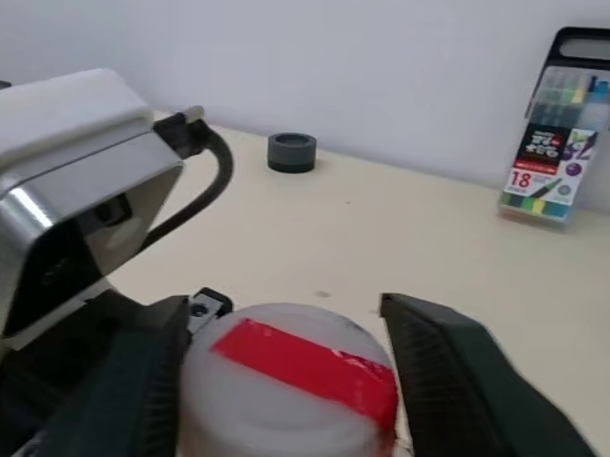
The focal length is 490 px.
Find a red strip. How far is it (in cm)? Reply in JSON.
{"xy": [356, 382], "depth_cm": 8.7}
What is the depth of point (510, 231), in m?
0.496
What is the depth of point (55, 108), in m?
0.095
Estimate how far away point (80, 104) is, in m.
0.099
